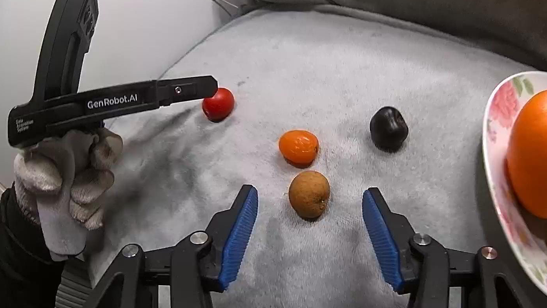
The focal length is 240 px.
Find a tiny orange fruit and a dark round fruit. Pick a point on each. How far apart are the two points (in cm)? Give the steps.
Tiny orange fruit: pixel (298, 147), depth ≈ 16.3 cm
Dark round fruit: pixel (387, 125), depth ≈ 15.1 cm
Offset in the image plane ≈ 6.0 cm
Depth offset = 16.3 - 15.1 = 1.2 cm
Straight-line distance = sqrt(offset in the image plane^2 + depth offset^2) = sqrt(6.0^2 + 1.2^2) = 6.1 cm
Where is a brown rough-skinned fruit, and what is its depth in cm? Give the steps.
Position in the image: (309, 191)
Edge pixels: (301, 217), (315, 171)
Apparent size = sqrt((315 - 301)^2 + (217 - 171)^2) = 48 px
Physical size ≈ 2.9 cm
Distance from the camera = focal length * physical size / apparent size = 240 * 2.9 / 48 = 14.5 cm
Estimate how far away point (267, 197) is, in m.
0.158
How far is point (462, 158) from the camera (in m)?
0.139
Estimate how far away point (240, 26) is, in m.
0.373
